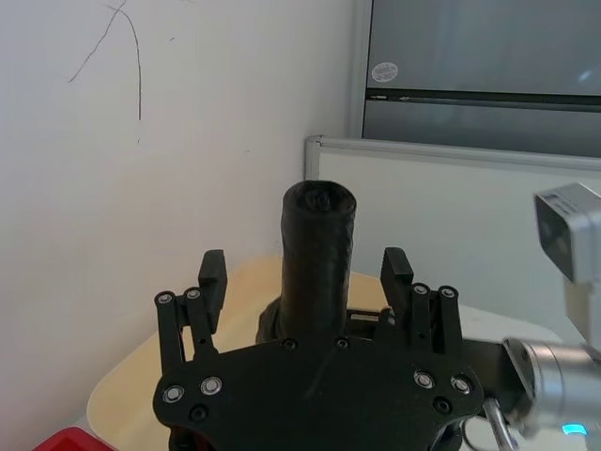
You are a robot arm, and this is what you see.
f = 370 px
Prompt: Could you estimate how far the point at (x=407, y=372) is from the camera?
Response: ~11 centimeters

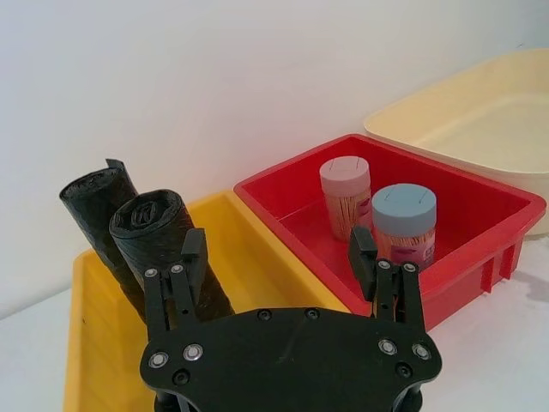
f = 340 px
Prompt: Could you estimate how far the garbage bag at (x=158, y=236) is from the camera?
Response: ~19 centimeters

